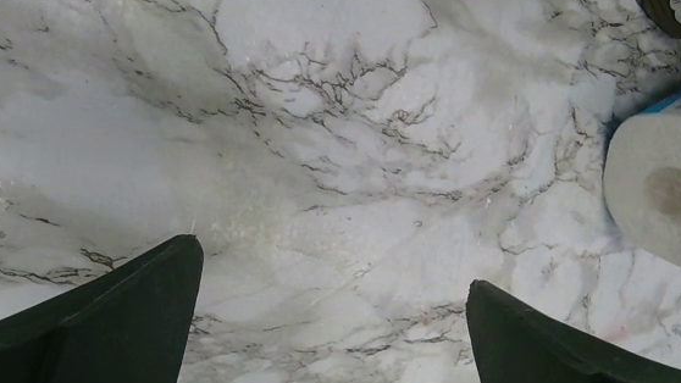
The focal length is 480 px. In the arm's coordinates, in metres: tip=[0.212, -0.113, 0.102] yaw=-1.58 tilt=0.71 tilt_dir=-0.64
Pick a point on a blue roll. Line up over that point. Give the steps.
Blue roll: pixel (673, 189)
Where the gripper would land: (245, 216)
Gap right in the image ≈ 0.250 m
Gap up in the image ≈ -0.003 m
Image right, in the arm's axes = (cos(yaw), sin(yaw)) = (cos(-1.58), sin(-1.58)) = (-0.009, -1.000)
Image up, in the arm's axes = (-sin(yaw), cos(yaw)) = (1.000, -0.009)
Move = gap right * image right + gap up * image up = 0.250 * (-0.009, -1.000) + (-0.003) * (1.000, -0.009) = (-0.005, -0.250) m
Target = tip + move = (0.212, -0.113) + (-0.005, -0.250) = (0.207, -0.363) m
Length of the move = sqrt((-0.005)^2 + (-0.250)^2) = 0.250 m
Lined up before moving (within 0.02 m)? 0.250 >= 0.02, so no
